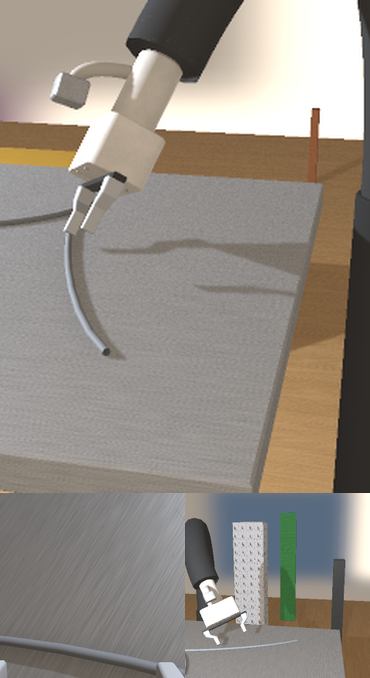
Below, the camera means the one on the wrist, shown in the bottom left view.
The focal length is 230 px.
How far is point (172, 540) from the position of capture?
5.91 inches

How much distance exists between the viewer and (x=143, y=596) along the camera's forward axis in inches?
5.65

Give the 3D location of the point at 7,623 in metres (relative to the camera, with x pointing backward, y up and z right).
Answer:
(-0.176, -0.028, -0.063)

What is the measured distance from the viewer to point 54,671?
14.8 cm

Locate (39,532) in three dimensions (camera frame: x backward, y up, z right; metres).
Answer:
(-0.200, 0.045, -0.045)

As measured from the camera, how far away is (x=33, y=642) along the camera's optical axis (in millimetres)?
154

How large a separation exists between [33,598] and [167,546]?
3.99 inches

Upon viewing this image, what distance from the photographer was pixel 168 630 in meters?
0.13

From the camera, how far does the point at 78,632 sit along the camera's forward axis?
151 mm

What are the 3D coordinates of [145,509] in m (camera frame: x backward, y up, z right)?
(-0.167, 0.054, 0.038)

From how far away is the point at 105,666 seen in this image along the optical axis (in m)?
0.14

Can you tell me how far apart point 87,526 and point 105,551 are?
0.03m

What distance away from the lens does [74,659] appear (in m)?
0.14

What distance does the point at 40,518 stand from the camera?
20.6 centimetres
